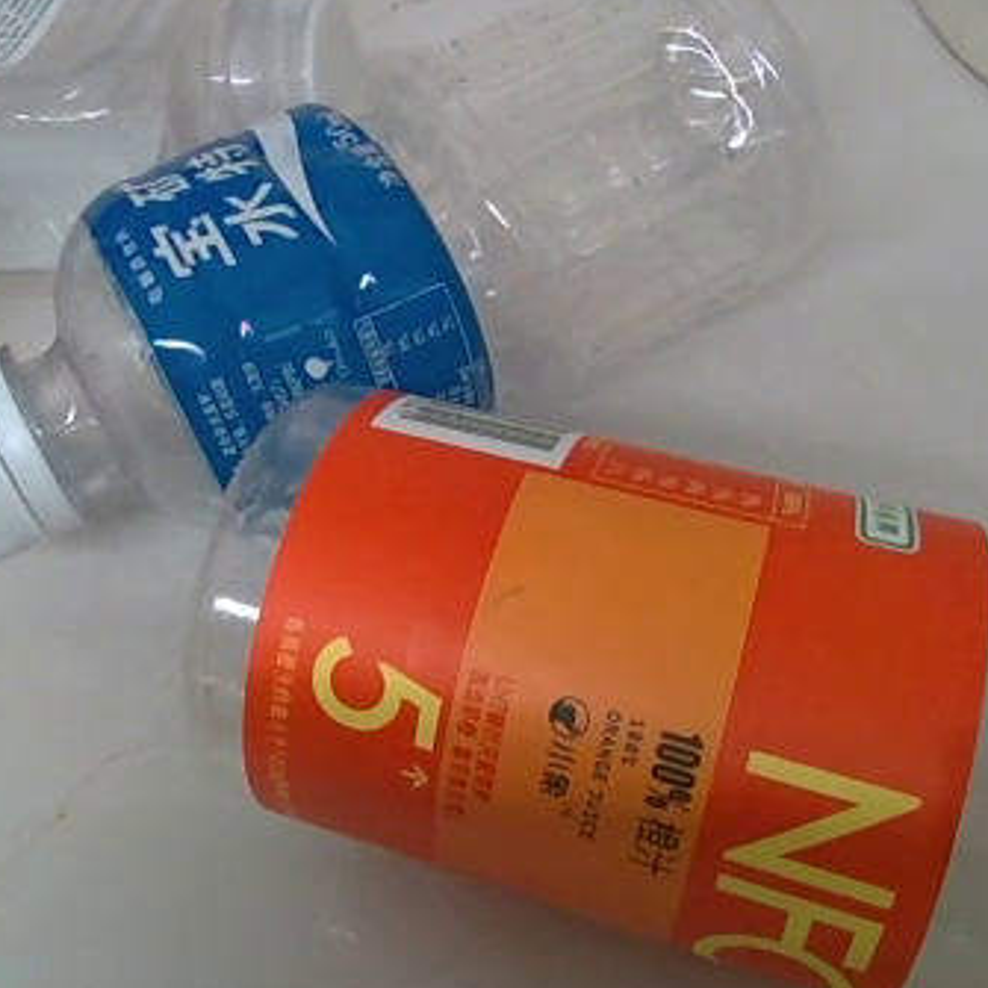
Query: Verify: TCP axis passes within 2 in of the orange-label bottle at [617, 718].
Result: yes
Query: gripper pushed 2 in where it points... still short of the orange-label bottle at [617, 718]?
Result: no
